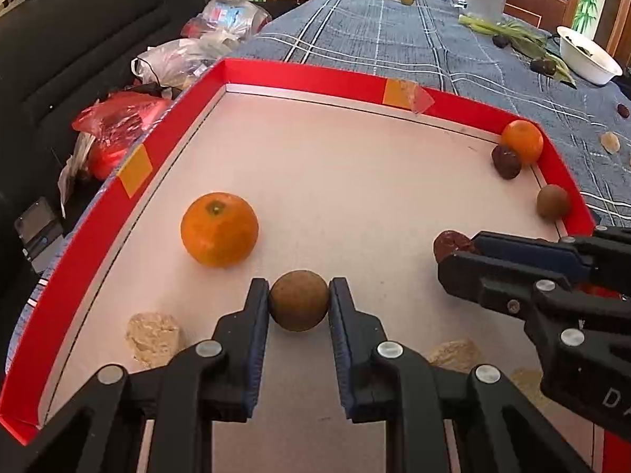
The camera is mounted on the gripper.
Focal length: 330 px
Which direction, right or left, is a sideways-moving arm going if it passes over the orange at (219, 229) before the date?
right

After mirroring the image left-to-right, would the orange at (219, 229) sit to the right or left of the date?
right

